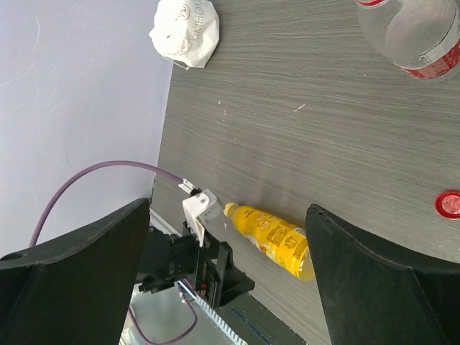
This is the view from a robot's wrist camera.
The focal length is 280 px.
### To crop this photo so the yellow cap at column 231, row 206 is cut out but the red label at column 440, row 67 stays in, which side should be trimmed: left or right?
Left

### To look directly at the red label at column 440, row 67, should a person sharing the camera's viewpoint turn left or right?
Right

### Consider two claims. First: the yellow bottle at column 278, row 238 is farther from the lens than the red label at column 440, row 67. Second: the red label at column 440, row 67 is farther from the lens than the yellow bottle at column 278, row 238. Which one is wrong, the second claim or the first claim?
The second claim

